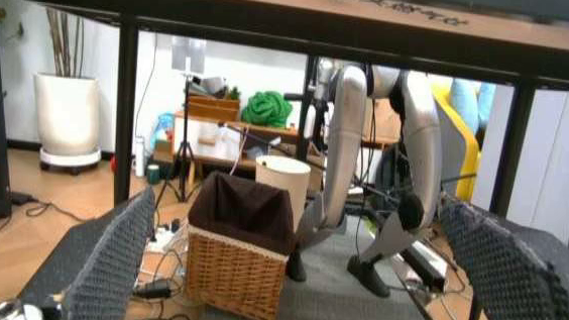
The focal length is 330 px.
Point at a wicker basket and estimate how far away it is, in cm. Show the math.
Pixel: (235, 277)
Edge pixels: (188, 260), (280, 291)
Apparent size = √((280 − 188)² + (291 − 260)²) = 97 px
Real size ≈ 28.6 cm
Distance from the camera = focal length × real size / apparent size = 330 × 28.6 / 97 = 97.3 cm
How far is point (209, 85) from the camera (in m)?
2.27
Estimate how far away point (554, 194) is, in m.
1.37
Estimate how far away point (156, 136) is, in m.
2.38
